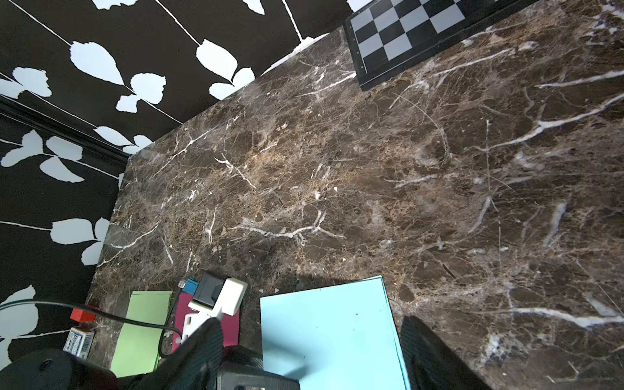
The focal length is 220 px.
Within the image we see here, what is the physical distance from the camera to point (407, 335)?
87mm

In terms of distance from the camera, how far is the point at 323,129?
14.65 inches

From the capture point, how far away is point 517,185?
225 millimetres

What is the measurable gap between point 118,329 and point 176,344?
0.216 m

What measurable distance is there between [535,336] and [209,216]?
1.577ft

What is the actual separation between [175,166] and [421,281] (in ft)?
2.000

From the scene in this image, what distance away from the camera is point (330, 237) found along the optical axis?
304 mm

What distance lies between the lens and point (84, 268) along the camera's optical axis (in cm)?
62.8

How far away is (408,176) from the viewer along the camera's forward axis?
0.920 feet

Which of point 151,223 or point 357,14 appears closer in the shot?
point 357,14

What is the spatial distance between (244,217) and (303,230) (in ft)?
0.428

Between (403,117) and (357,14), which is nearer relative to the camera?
(403,117)

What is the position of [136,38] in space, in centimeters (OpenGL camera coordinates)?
(-36.2, 31.8, -46.0)

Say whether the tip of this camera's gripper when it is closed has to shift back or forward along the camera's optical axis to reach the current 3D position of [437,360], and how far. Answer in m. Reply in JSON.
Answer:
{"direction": "back", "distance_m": 0.027}

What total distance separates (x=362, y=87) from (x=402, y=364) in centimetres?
34.2

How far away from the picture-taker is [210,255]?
1.343ft

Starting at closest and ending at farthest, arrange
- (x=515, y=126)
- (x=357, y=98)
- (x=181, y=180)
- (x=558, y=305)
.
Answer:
1. (x=558, y=305)
2. (x=515, y=126)
3. (x=357, y=98)
4. (x=181, y=180)

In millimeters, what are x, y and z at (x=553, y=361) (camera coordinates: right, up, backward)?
(201, -123, -178)

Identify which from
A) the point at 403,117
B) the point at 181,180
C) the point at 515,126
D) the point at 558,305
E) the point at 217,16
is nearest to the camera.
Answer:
the point at 558,305

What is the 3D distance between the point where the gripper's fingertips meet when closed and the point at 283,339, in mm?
183

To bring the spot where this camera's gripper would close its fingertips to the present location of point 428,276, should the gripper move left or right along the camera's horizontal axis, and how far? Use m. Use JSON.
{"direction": "right", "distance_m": 0.129}

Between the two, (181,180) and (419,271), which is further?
(181,180)

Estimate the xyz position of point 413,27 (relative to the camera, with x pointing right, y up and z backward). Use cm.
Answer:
(14.9, 23.0, -31.2)

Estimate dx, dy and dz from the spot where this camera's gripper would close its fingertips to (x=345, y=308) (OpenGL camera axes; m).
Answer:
(0.039, -0.060, -0.144)

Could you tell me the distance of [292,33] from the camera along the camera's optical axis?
459 millimetres

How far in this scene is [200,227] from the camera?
448mm

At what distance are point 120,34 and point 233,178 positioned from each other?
0.365 m
